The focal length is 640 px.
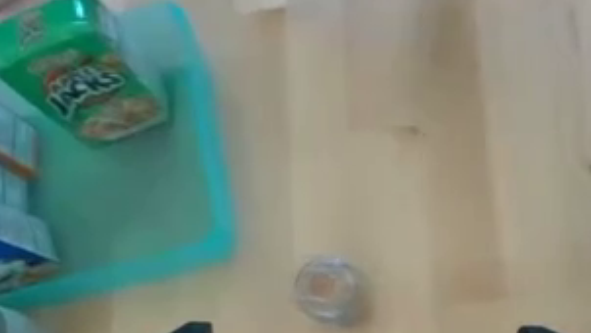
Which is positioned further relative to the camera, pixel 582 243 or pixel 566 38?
pixel 566 38

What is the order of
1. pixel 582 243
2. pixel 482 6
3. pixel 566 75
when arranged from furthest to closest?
pixel 482 6 → pixel 566 75 → pixel 582 243

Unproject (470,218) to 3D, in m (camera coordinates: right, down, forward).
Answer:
(0.119, 0.036, 0.429)

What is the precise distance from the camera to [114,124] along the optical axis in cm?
48.9

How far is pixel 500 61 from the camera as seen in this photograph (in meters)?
0.464

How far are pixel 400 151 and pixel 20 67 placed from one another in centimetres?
25.9

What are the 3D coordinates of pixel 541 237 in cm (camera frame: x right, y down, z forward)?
(16.3, 4.8, 41.4)

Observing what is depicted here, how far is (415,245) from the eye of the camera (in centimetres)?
43.1

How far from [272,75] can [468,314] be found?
0.232 metres

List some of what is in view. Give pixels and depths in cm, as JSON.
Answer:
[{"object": "small jar", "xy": [329, 290], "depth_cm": 37.7}]

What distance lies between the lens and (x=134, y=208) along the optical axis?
490 mm

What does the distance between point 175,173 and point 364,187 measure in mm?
147

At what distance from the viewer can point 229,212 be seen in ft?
1.492

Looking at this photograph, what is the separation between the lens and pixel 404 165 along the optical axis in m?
0.453

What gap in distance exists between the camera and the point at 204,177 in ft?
1.593

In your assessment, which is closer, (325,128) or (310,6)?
(325,128)

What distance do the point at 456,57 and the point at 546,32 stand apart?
6.5 cm

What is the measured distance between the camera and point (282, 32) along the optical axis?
514 mm
